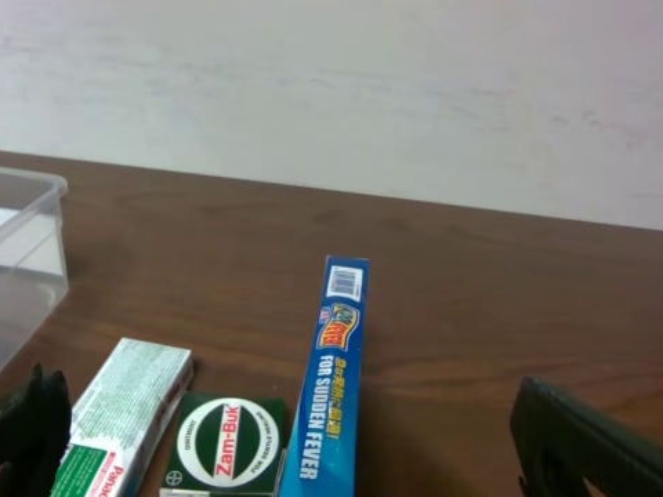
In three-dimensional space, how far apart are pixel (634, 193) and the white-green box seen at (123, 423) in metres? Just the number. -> 0.661
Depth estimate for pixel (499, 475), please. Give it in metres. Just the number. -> 0.284
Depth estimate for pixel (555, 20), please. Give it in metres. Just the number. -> 0.516
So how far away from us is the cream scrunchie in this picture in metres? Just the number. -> not in view
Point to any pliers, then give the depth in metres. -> can't see any pliers
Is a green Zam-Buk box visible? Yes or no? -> yes
